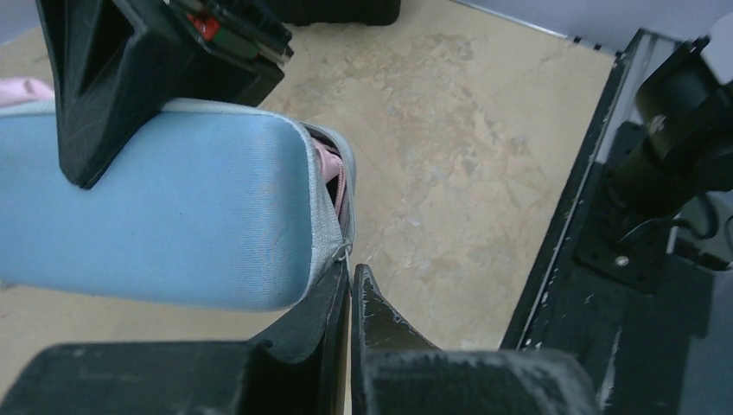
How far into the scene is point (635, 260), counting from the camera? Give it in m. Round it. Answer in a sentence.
Point (635, 260) sits about 0.33 meters away.

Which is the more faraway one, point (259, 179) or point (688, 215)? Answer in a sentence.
Point (688, 215) is further away.

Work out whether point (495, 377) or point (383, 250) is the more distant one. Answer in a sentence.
Point (383, 250) is more distant.

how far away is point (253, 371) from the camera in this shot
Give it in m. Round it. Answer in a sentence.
The camera is 0.04 meters from point (253, 371).

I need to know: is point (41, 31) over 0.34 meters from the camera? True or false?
True

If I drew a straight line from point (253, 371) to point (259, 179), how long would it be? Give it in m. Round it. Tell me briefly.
About 0.11 meters, straight-line.

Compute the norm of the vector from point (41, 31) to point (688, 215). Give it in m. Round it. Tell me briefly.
Somewhere around 0.81 meters.

